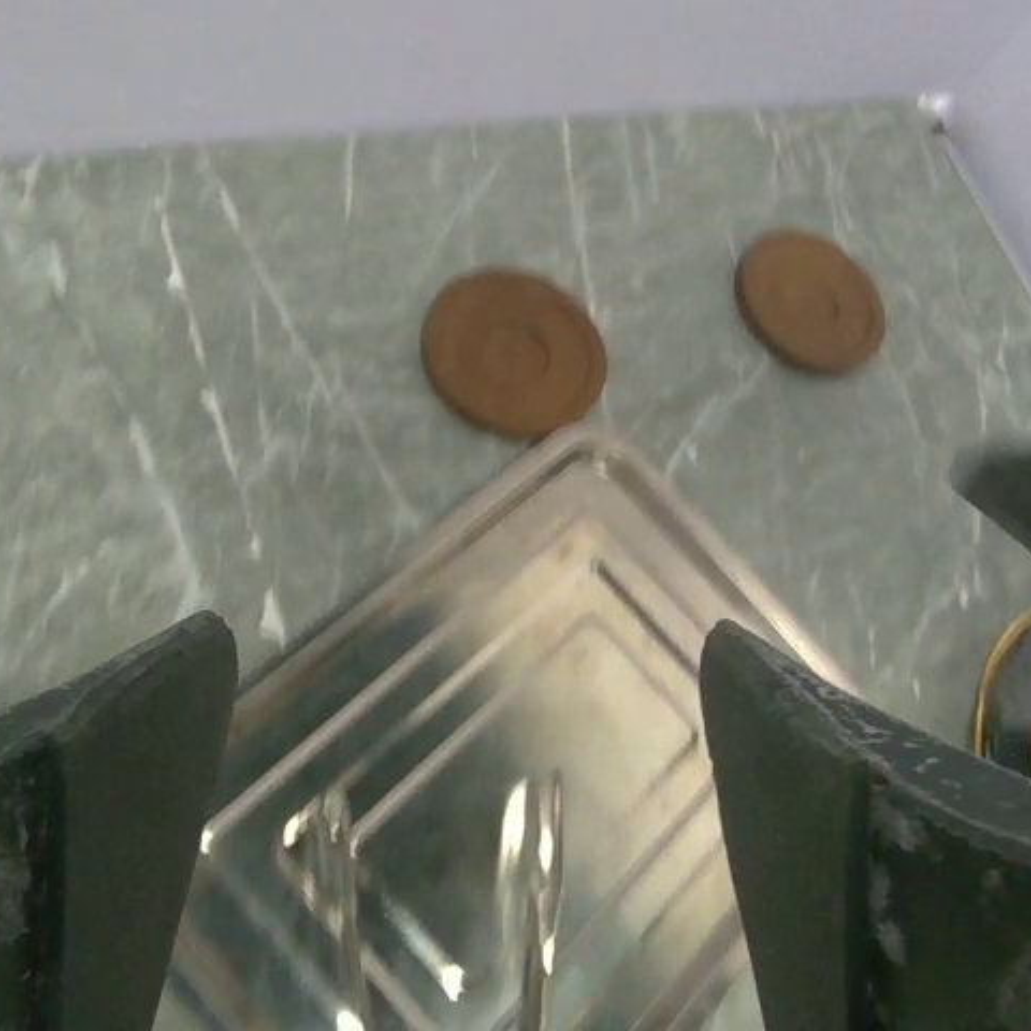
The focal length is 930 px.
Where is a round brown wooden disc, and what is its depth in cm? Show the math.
Position in the image: (514, 353)
Opposite edges: (428, 311), (599, 396)
Size in the image = sqrt((599 - 428)^2 + (396 - 311)^2) = 191 px
Real size: about 11.0 cm
Depth = focal length * real size / size in the image = 930 * 11.0 / 191 = 53.6 cm
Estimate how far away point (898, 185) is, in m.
0.703
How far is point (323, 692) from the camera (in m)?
0.440
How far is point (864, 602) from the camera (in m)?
0.551
